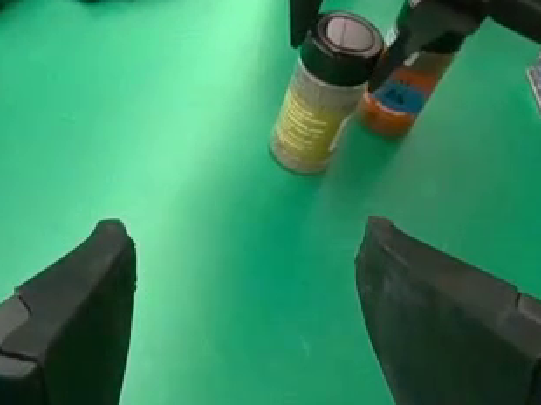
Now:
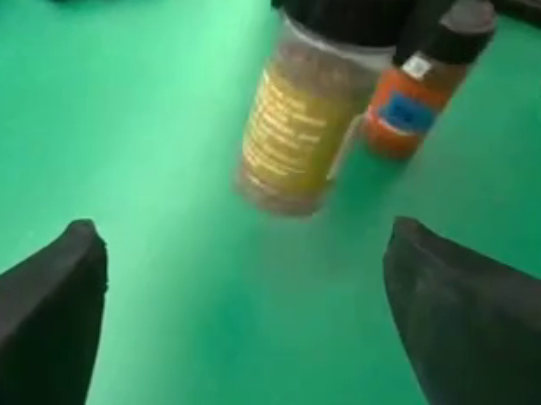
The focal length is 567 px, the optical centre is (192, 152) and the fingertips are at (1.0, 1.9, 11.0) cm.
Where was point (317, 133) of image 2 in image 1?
[322, 128]
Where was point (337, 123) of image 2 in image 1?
[336, 121]
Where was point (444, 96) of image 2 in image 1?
[432, 80]
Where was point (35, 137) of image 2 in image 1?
[76, 124]
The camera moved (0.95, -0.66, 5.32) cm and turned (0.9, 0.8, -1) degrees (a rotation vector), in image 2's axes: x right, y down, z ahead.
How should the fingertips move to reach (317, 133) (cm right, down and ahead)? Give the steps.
Same point in image 1: (322, 128)
Lens distortion: small
Without the rotation = (322, 128) rotated by (-0.9, -0.8, 1) degrees = (314, 139)
Disparity in y = 139 - 133 = 6 px, too small to triangulate
Depth by eye ≈ 21.6 cm
Right of the camera = (x - centre x) · depth / focal length = (317 - 192) · 21.6 / 567 = 4.8 cm
Down from the camera = (y - centre y) · depth / focal length = (133 - 152) · 21.6 / 567 = -0.7 cm
Offset = (right, down, depth) - fingertips = (4.8, -0.7, 21.6) - (1.0, 1.9, 11.0) = (3.8, -2.6, 10.6) cm
Between the fingers? no
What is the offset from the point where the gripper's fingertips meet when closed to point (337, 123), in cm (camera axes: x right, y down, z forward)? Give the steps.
Same point in image 1: (336, 121)
Lens distortion: small
Without the rotation = (336, 121) rotated by (-0.9, -0.8, 1) degrees = (328, 132)
Disparity in x = 328 - 337 = -9 px, too small to triangulate
Depth by eye ≈ 21.4 cm
Right of the camera = (x - centre x) · depth / focal length = (337 - 192) · 21.4 / 567 = 5.5 cm
Down from the camera = (y - centre y) · depth / focal length = (123 - 152) · 21.4 / 567 = -1.1 cm
Offset = (right, down, depth) - fingertips = (5.5, -1.1, 21.4) - (1.0, 1.9, 11.0) = (4.5, -3.0, 10.4) cm
Between the fingers? no
